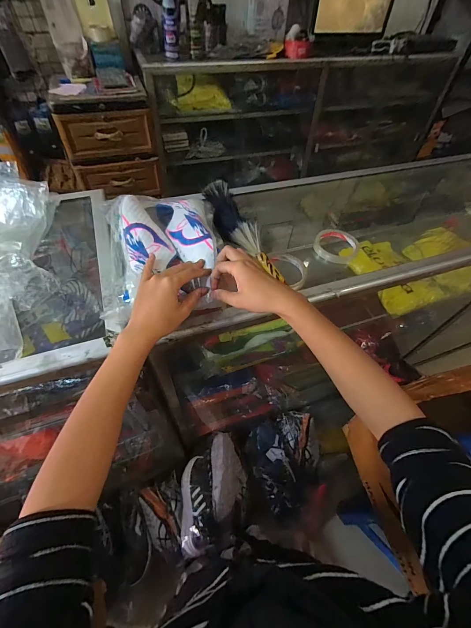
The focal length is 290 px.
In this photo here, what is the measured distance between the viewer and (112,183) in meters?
1.485

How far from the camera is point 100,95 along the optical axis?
1233mm

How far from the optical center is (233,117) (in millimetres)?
1652

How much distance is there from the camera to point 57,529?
252 millimetres

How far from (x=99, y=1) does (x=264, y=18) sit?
33.19 inches

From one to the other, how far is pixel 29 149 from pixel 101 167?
50.9cm

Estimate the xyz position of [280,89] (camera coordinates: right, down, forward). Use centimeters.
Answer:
(24.9, -124.8, 159.5)

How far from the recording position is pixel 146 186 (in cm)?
151.6

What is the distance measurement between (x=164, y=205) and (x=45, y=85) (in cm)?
154.0

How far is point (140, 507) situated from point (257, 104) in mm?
2047

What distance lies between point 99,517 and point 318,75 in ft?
7.514

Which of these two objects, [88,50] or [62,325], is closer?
[62,325]

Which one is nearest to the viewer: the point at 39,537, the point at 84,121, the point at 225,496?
the point at 39,537

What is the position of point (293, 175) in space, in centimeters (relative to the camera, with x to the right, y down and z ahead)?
(41.1, -97.5, 201.4)

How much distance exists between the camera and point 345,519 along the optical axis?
113.9 centimetres

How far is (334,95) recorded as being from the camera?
1.709 m

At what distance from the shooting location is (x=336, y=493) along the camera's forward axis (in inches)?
45.00

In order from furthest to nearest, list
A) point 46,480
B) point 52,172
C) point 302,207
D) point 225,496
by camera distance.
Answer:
point 302,207, point 52,172, point 225,496, point 46,480

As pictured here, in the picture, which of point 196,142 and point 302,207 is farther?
point 302,207

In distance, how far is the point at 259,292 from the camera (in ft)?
1.260

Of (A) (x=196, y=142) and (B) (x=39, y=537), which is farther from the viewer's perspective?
(A) (x=196, y=142)

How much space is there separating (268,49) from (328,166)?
0.809 meters

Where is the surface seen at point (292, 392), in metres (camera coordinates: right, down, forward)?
(0.249, 0.343, 1.247)
